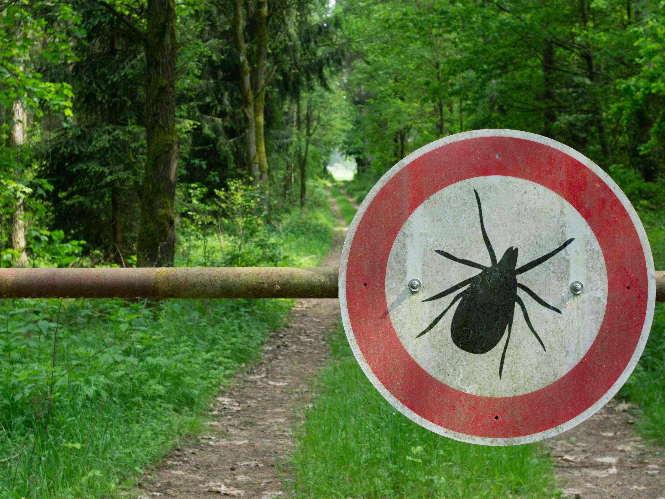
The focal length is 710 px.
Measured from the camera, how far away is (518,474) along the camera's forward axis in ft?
15.8

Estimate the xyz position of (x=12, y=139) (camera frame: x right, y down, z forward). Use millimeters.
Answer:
(-6636, -2294, 14940)

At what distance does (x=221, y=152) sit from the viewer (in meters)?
23.2

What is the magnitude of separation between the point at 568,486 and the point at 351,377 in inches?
103

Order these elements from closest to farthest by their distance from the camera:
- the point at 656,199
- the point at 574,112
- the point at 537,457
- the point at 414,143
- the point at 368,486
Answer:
the point at 368,486
the point at 537,457
the point at 656,199
the point at 574,112
the point at 414,143

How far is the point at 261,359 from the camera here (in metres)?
9.21

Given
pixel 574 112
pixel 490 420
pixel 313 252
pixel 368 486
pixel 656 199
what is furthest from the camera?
pixel 313 252

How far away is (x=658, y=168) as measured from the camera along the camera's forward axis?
54.0 feet

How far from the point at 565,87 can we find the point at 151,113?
42.9 feet

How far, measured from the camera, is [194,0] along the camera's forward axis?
13007 millimetres

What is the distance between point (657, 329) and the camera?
8278 millimetres

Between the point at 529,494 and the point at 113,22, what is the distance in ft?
55.0

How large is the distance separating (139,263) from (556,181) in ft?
29.5

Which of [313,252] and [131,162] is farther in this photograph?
[313,252]

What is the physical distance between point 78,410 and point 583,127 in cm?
1616

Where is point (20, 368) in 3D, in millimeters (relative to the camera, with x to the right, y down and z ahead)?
(-2473, 939, 5755)

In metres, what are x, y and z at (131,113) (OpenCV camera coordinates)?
(-5.19, -3.51, 18.52)

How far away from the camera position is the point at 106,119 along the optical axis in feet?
61.1

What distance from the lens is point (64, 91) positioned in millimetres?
10351

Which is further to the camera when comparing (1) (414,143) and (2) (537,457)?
(1) (414,143)

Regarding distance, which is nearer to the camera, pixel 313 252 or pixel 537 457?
pixel 537 457

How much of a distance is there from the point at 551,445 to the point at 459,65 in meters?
14.1

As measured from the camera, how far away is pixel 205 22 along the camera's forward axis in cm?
2037
